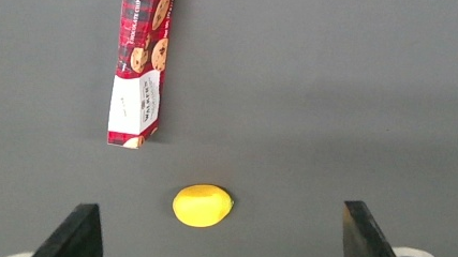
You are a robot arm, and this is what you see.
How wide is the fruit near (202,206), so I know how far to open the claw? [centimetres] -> About 5.8cm.
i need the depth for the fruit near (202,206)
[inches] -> About 22.4in.
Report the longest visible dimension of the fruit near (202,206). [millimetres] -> About 85mm.
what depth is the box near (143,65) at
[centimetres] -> About 50.1cm.
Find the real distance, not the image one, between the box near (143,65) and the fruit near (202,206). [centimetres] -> About 21.3cm.
